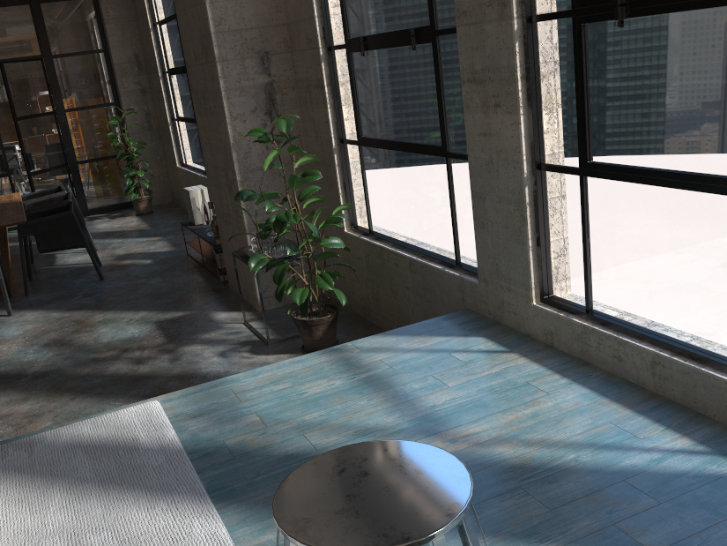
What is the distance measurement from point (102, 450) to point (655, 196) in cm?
236

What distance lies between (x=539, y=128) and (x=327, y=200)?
8.57ft

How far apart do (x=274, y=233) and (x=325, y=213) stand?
571mm

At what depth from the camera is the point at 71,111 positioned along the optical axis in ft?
37.2

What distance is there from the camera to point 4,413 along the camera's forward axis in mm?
4821

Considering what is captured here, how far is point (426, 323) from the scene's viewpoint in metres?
4.10

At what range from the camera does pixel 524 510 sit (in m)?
2.40

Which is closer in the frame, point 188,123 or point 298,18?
point 298,18

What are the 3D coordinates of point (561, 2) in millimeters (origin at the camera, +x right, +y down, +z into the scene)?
(786, -1073, 3129)

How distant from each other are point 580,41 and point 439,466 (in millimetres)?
1972

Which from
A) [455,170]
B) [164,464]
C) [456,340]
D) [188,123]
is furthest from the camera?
[188,123]

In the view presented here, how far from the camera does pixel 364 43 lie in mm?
4808

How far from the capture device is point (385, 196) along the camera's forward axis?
505cm

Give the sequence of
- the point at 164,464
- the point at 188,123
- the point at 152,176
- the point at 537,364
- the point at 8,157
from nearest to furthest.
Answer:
the point at 164,464
the point at 537,364
the point at 188,123
the point at 152,176
the point at 8,157

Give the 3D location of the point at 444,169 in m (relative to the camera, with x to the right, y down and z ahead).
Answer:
(0.44, -0.56, 4.28)

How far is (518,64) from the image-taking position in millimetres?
3377

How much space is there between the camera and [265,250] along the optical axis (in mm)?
5347

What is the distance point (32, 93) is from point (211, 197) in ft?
11.4

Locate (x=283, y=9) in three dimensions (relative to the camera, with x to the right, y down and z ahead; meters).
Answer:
(-0.59, -1.92, 5.74)

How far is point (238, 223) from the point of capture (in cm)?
610

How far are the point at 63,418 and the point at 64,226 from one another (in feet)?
11.1

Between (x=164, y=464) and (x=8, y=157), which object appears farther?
(x=8, y=157)
